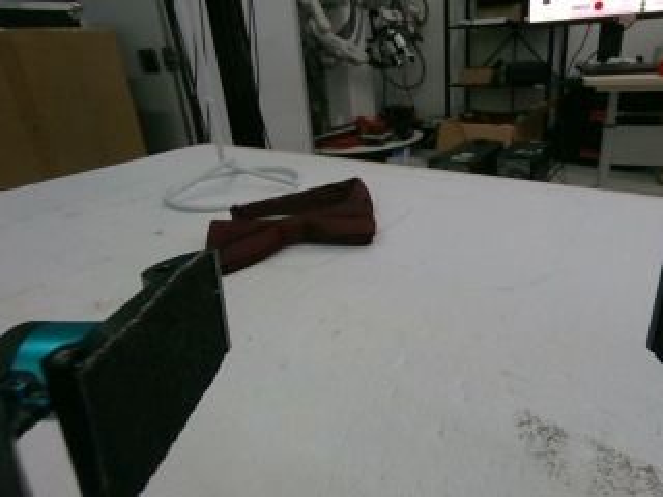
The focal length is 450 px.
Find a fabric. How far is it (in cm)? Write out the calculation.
Pixel: (324, 214)
Edge pixels: (210, 245), (372, 209)
Span in the image = sqrt((372 - 210)^2 + (245 - 209)^2) = 166 px
Physical span ≈ 12.0 cm
Distance = focal length * physical span / span in the image = 450 * 12.0 / 166 = 32.5 cm
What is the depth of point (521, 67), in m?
2.962
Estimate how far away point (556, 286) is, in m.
0.253
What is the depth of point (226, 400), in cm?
18.7
